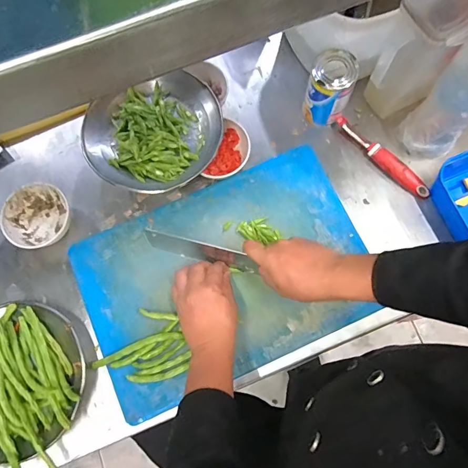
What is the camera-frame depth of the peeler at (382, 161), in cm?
66.3
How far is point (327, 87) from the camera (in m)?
0.61
